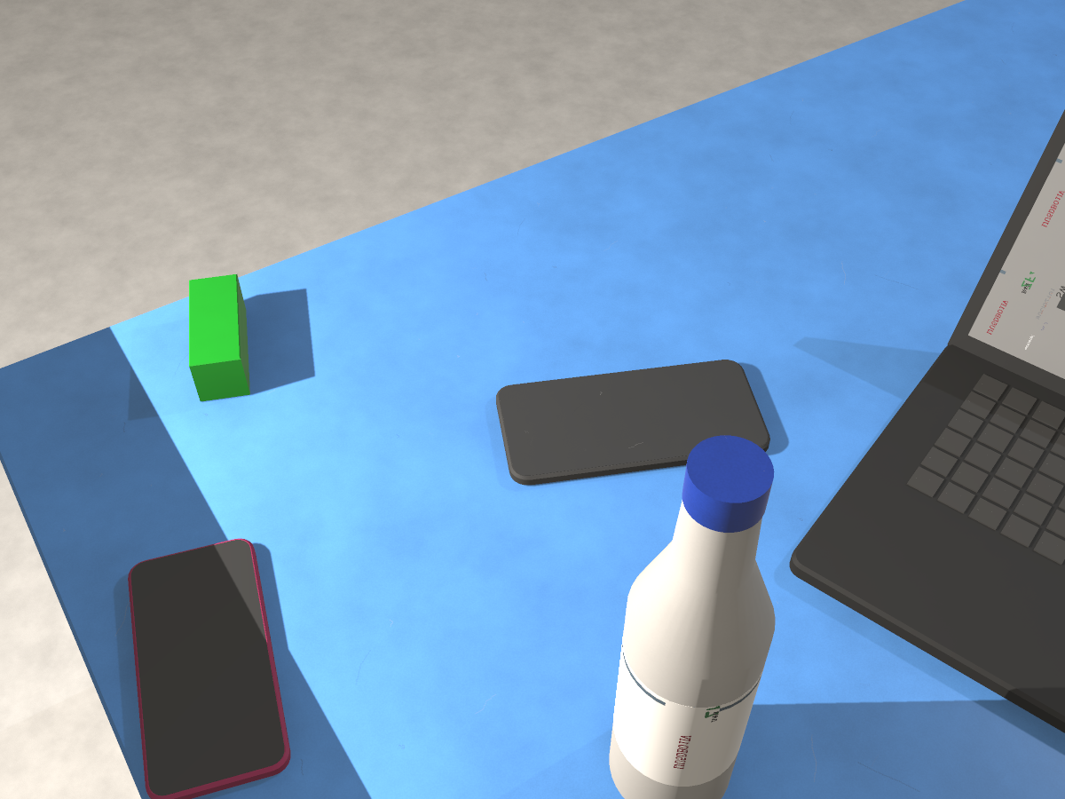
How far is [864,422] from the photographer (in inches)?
28.25

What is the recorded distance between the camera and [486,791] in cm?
55.7

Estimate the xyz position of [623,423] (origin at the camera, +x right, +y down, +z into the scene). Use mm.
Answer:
(56, 15, 705)

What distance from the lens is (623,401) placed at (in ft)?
2.355

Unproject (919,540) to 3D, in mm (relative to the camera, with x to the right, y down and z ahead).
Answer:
(216, 79, 643)

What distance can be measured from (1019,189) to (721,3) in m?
2.018

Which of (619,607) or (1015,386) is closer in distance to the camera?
(619,607)

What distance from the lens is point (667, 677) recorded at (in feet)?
1.484

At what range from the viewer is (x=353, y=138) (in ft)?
7.766

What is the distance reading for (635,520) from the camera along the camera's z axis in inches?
26.23

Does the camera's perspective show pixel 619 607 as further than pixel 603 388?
No

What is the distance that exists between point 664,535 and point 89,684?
1.140 m

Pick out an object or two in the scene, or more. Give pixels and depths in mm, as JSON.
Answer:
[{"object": "bottle", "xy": [696, 634], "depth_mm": 436}, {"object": "phone", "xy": [205, 672], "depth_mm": 591}]

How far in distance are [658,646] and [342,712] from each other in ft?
0.692

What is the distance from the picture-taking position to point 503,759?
0.568 m

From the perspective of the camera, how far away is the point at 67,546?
65.3 centimetres

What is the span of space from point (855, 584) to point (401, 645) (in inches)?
9.72

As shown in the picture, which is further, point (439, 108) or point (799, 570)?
point (439, 108)
